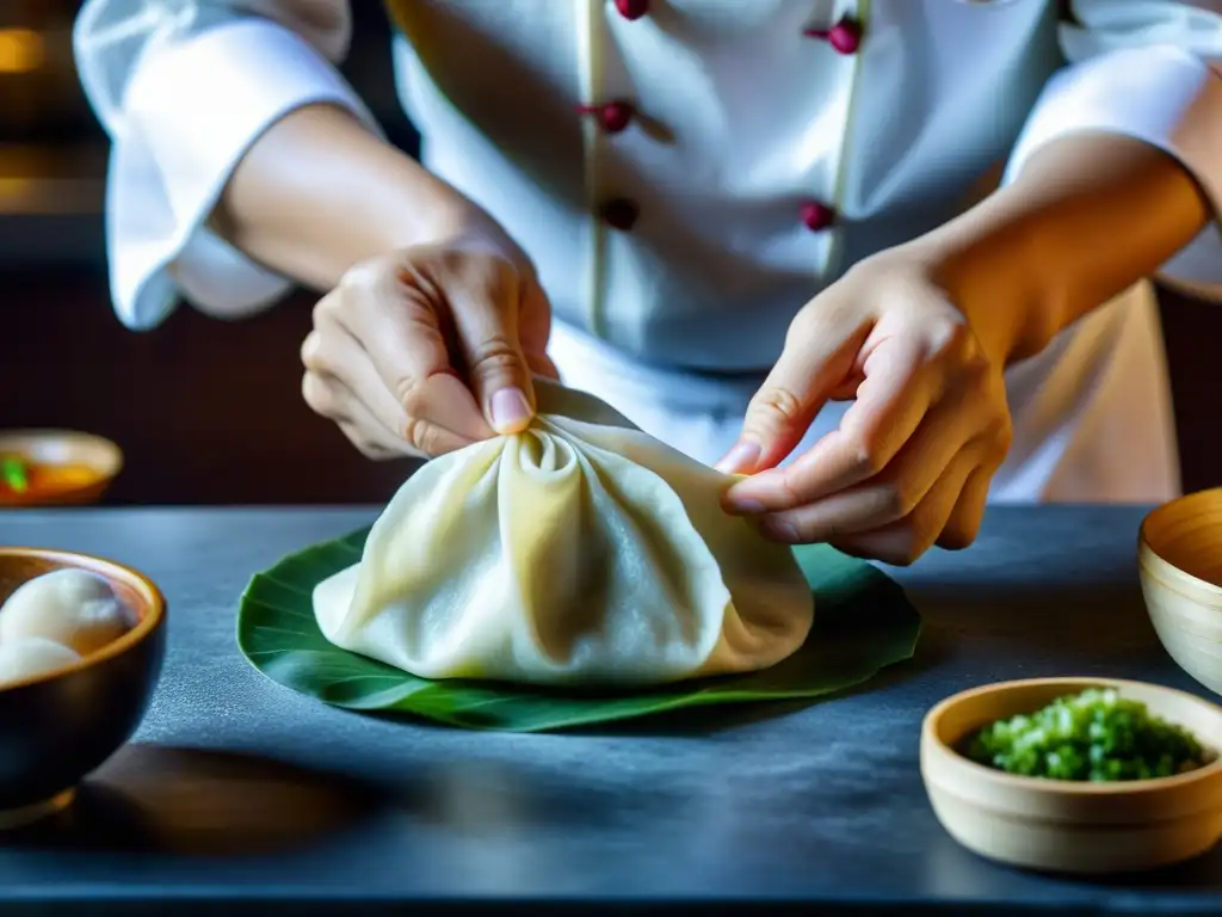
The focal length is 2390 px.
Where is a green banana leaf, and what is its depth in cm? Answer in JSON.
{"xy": [374, 684], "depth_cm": 94.7}
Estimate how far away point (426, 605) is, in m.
0.982
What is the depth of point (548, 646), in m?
0.945
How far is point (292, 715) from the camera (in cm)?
92.6
